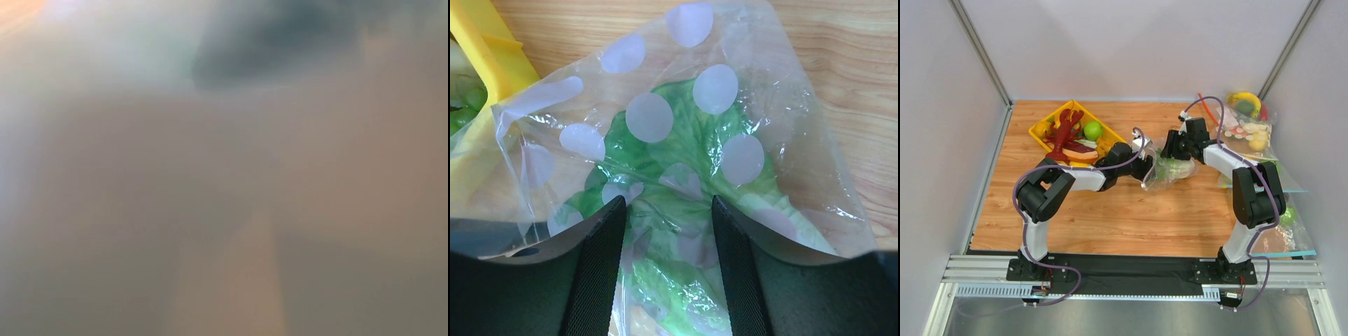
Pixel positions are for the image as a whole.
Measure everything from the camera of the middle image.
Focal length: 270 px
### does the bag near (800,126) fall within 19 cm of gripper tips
yes

